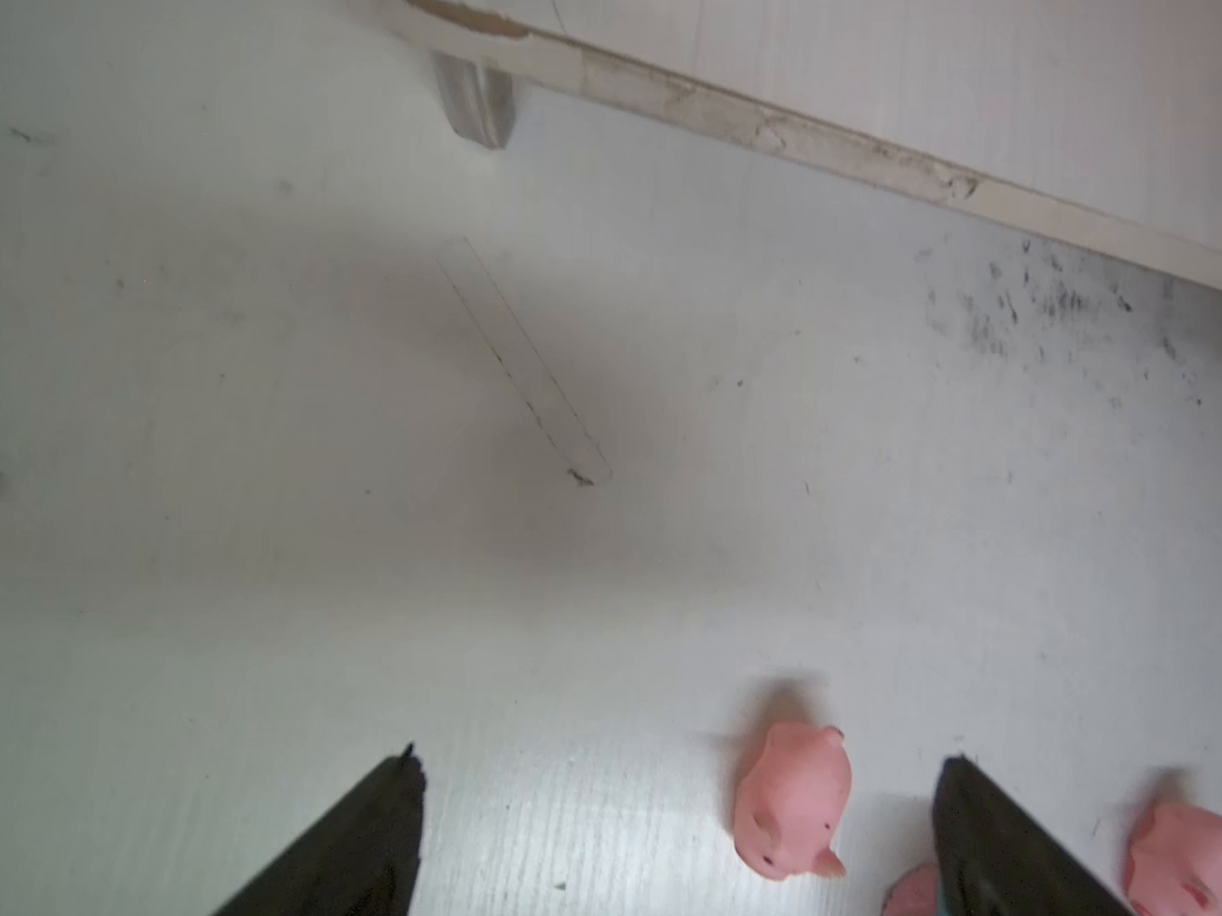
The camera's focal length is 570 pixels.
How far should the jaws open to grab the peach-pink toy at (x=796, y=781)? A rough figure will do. 3 cm.
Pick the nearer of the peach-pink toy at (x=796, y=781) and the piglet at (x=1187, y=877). The peach-pink toy.
